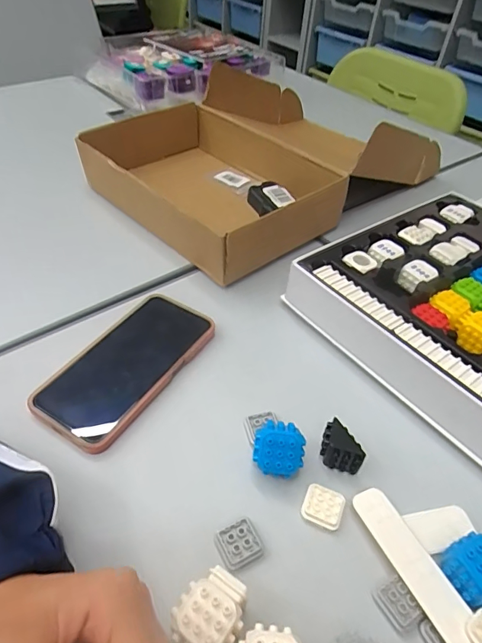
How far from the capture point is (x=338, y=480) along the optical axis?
0.341 meters

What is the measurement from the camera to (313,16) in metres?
1.969

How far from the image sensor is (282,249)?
52.1 centimetres

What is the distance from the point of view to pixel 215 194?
2.064 ft

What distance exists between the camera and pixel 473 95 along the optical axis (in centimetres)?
163.9

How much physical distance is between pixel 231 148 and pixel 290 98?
0.718 ft

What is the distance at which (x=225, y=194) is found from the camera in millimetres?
626

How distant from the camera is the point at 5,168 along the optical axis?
906 millimetres

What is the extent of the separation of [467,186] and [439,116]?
1.241 ft

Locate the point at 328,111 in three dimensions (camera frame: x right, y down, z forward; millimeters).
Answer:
(195, -465, 976)

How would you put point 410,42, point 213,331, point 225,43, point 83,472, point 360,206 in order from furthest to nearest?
point 410,42
point 225,43
point 360,206
point 213,331
point 83,472

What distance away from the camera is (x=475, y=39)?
1.549m

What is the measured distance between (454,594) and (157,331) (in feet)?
1.001

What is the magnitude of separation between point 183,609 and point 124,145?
622 millimetres

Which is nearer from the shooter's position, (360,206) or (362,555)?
(362,555)

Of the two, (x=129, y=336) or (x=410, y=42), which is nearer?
(x=129, y=336)

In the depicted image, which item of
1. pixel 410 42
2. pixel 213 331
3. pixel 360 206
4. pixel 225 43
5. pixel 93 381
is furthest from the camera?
pixel 410 42

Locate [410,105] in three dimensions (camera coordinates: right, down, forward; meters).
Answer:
(0.411, -0.526, 1.070)

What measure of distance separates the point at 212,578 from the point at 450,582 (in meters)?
0.152

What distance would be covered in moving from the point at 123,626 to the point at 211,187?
55.8 cm

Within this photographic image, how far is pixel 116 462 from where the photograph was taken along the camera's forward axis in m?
0.341

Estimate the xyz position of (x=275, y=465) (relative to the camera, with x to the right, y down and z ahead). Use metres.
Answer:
(0.025, 0.104, 0.318)
